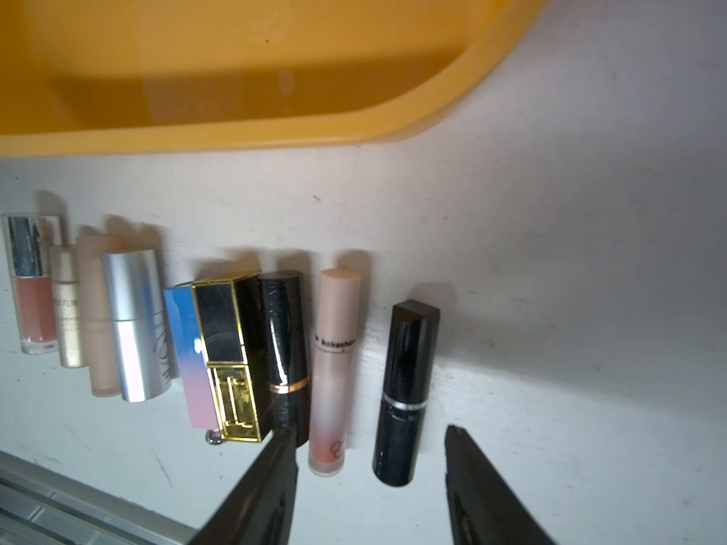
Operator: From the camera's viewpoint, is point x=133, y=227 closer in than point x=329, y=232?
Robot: No
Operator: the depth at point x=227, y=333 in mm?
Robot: Roughly 140 mm
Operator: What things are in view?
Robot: A row of lipstick-like tubes, a yellow-orange container and two gripper fingers.
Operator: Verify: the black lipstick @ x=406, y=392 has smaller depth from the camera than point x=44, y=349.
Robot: Yes
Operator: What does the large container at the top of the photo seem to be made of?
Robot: It seems to be made of smooth, shiny plastic.
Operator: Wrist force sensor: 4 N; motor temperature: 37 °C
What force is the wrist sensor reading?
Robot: The wrist force sensor reads 4 N.
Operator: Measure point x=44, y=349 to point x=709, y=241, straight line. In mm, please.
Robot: Roughly 322 mm
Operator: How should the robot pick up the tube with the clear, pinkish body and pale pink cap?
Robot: Grip gently across its narrow sides.
